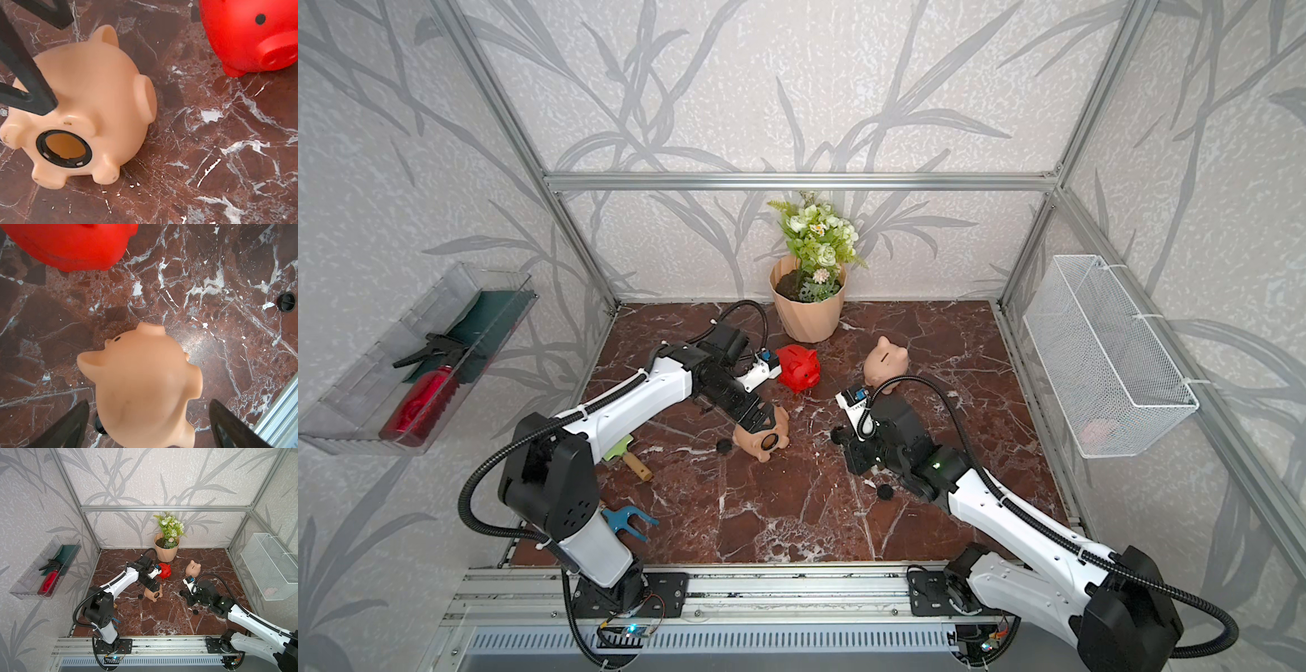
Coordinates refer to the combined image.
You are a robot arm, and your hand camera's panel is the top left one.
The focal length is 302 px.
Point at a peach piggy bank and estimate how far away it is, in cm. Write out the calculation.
Position in the image: (99, 90)
Endpoints: (26, 154), (139, 73)
Size in the image = √((139 - 26)² + (154 - 73)²) = 139 px
True size ≈ 10.7 cm
Distance from the camera = focal length × true size / size in the image = 302 × 10.7 / 139 = 23.2 cm
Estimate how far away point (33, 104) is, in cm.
18.5
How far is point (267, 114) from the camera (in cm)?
28.3
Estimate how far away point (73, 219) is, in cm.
28.3
